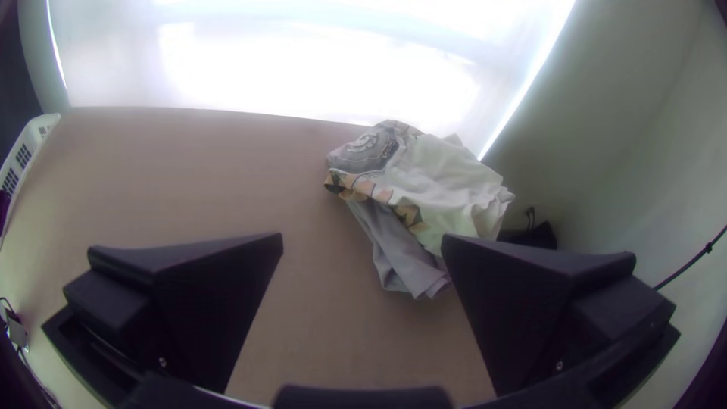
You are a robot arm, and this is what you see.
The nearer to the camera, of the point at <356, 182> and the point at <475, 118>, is the point at <356, 182>.
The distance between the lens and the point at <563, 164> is 95.8 cm.
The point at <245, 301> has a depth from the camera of 7.2 cm.
